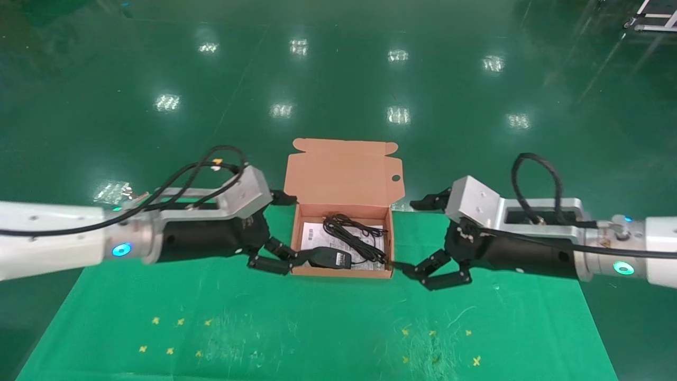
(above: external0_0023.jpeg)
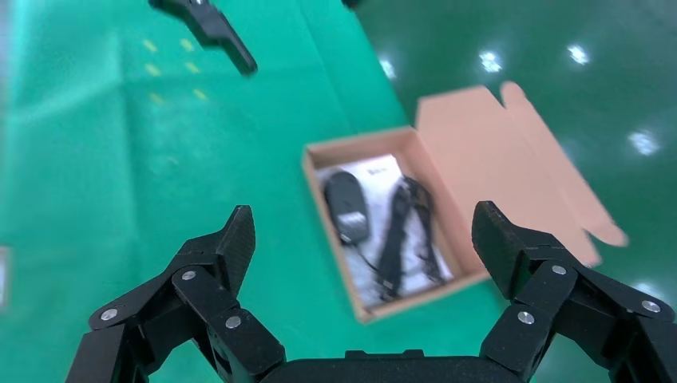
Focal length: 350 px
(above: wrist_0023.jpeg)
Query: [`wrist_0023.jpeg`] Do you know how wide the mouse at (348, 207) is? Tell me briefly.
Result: 5.5 centimeters, roughly.
